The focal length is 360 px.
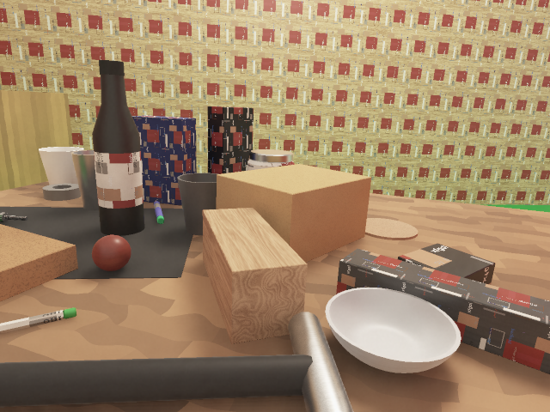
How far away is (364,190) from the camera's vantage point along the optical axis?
519 mm

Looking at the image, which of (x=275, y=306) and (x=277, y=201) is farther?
(x=277, y=201)

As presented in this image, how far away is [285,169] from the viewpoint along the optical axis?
0.56 metres

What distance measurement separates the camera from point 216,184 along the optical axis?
494 millimetres

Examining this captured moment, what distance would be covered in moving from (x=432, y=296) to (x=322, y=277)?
12.9cm

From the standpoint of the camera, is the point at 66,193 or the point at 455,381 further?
the point at 66,193

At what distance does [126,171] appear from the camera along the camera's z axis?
0.49m

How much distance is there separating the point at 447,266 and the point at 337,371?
218 mm

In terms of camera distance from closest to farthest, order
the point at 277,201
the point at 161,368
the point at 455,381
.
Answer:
the point at 161,368 → the point at 455,381 → the point at 277,201

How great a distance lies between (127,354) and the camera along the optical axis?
275 millimetres

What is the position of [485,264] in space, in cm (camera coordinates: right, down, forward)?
(23.4, 6.5, 40.3)

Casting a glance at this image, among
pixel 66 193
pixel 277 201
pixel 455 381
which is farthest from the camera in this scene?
pixel 66 193

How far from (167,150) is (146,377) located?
0.48m

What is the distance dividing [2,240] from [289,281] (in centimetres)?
32.9

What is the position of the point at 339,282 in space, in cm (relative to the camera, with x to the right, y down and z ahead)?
(6.5, 7.8, 36.8)

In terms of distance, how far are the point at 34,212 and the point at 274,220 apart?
42.3cm

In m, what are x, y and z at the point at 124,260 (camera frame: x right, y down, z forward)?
(-0.164, 0.059, 0.395)

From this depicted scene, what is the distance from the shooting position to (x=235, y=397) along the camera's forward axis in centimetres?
23.4

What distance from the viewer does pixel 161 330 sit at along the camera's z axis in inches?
12.01

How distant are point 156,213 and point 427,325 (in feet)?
1.43

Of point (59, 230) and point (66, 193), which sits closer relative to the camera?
point (59, 230)

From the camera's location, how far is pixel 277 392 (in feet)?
0.76

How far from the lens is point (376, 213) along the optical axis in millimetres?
681
